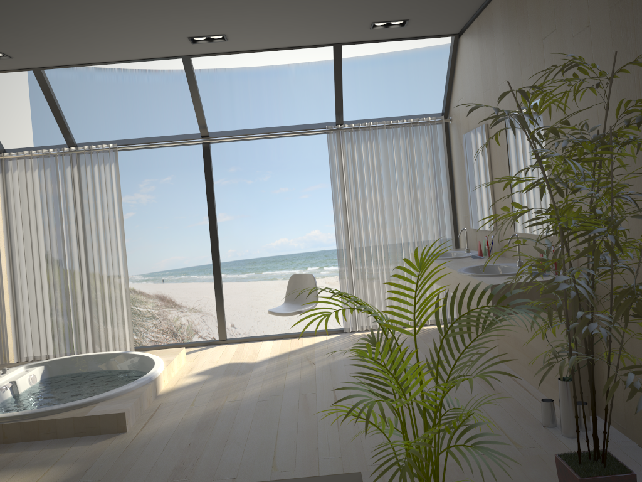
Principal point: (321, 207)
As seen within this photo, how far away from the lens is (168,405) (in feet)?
12.7

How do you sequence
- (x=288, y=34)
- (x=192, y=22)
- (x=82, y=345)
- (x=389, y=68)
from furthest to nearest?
(x=389, y=68)
(x=82, y=345)
(x=288, y=34)
(x=192, y=22)

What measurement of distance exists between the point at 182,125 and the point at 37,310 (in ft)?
34.9

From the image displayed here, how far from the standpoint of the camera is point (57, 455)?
125 inches

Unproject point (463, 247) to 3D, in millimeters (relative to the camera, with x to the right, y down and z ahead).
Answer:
(1419, 397, 5522)

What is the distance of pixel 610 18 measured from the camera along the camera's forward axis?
2.62 meters

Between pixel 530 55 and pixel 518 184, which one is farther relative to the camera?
pixel 518 184

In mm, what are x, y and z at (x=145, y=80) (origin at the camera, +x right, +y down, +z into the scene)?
(-4819, -3477, 15208)

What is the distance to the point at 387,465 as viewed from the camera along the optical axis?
2711mm

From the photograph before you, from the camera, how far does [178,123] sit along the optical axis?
15501mm

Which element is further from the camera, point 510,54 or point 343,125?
point 343,125

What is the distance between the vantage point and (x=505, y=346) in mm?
4124

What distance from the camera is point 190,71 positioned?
5112 mm

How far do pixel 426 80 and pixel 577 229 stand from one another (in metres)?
14.2

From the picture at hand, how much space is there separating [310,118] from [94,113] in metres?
5.80

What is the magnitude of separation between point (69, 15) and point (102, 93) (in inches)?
462

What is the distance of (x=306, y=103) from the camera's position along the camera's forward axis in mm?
15934

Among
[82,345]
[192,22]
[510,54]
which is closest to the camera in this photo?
[510,54]

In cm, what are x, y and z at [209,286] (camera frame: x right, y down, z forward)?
(-313, 222, 1561)

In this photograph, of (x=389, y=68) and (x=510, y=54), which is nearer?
(x=510, y=54)

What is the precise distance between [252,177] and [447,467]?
13.6 meters

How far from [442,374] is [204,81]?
13277 mm

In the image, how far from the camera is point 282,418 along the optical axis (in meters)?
3.44
